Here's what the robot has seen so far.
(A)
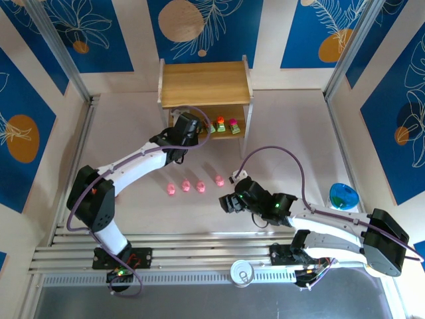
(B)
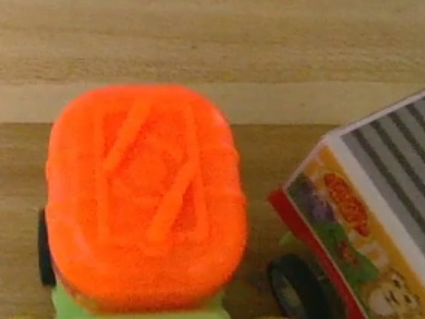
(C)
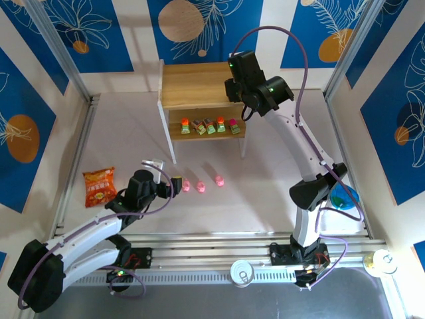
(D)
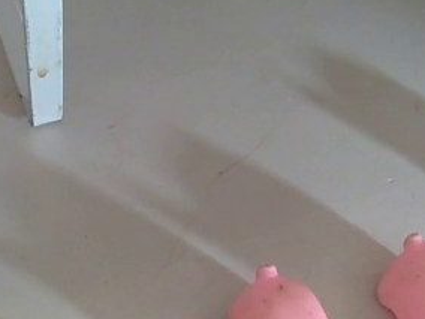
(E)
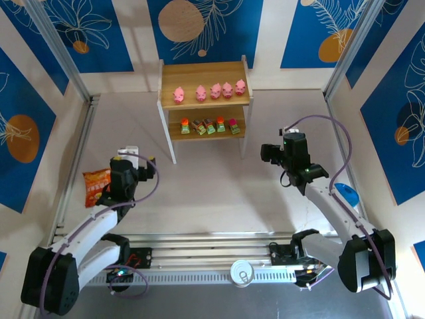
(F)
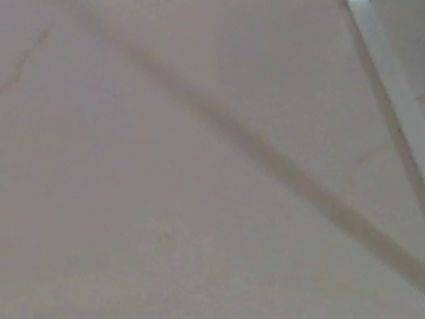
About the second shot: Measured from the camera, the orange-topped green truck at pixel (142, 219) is 0.066 m away.
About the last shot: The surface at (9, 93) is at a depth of 0.309 m.
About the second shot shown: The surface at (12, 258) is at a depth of 0.100 m.
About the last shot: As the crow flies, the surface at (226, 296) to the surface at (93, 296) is 0.054 m.
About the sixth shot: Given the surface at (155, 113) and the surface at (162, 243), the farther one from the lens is the surface at (155, 113).
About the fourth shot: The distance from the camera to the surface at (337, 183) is 0.238 m.
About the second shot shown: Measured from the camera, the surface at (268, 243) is 0.109 m away.
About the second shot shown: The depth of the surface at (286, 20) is 0.129 m.
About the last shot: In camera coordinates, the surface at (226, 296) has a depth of 0.243 m.
